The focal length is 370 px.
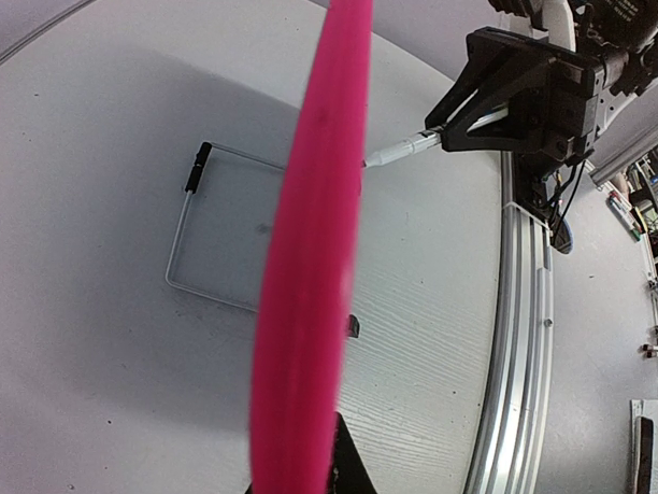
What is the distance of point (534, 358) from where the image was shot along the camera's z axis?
387mm

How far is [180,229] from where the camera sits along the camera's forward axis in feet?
1.014

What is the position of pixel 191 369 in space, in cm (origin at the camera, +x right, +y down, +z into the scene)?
(-10.7, 9.7, 26.4)

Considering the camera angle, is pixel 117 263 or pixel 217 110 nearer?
pixel 117 263

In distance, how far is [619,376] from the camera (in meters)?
0.449

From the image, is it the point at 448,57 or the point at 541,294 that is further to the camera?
the point at 448,57

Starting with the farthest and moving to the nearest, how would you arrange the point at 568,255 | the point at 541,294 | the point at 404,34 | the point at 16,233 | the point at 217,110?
the point at 404,34 → the point at 568,255 → the point at 541,294 → the point at 217,110 → the point at 16,233

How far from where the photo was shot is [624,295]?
551 millimetres

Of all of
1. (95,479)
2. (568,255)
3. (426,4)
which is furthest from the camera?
(426,4)

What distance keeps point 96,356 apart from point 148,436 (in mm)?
74

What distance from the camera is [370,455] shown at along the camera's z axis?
28.3cm

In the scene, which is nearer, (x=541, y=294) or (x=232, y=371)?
(x=232, y=371)

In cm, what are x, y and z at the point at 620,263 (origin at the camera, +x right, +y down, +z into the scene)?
(60.7, 3.7, 59.5)

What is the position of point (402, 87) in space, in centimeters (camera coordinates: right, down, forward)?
(11.9, -25.3, 53.9)

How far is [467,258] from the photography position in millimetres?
427

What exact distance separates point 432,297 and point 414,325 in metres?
0.043

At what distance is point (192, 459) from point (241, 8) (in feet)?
1.997

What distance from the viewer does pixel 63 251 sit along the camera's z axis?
25.8cm

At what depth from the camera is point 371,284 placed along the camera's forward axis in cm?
35.9

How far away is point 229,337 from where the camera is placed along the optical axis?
28.7 cm

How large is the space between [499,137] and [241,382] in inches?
10.12

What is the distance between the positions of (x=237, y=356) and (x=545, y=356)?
37.0 cm

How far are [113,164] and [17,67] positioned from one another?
0.764 feet
